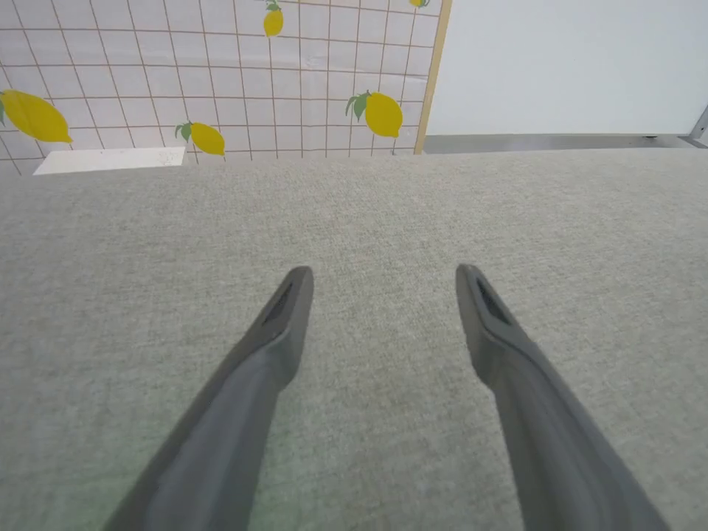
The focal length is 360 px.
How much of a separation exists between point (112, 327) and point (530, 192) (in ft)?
0.753

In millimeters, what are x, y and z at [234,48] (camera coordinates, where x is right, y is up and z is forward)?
(-176, 321, 526)

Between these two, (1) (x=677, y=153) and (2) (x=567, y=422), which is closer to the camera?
(2) (x=567, y=422)

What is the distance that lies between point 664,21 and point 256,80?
3.323 ft

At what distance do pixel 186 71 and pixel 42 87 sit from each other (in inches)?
7.80

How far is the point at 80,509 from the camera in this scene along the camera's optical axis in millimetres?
86

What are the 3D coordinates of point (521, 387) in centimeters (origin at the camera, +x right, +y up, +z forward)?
(3.9, -2.9, 8.4)

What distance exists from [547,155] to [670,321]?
0.178 metres

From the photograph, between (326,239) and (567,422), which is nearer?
(567,422)

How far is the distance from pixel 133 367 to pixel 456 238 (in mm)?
162

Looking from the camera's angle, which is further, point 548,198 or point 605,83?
point 605,83

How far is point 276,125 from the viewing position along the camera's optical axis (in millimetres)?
617

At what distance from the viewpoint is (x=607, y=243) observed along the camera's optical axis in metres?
0.179

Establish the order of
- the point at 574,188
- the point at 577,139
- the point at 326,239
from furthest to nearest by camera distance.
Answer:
the point at 577,139 > the point at 574,188 > the point at 326,239

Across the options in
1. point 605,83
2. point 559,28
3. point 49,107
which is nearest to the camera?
point 49,107

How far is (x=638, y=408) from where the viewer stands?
10.8 cm

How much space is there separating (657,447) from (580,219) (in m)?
0.131

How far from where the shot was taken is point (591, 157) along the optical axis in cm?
28.2

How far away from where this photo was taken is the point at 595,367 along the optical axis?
0.118m

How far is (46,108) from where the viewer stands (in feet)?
1.710

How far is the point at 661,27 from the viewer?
2.705ft

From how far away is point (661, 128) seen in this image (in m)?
1.051

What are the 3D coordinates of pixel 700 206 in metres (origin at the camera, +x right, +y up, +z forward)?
(0.236, 0.040, 0.229)
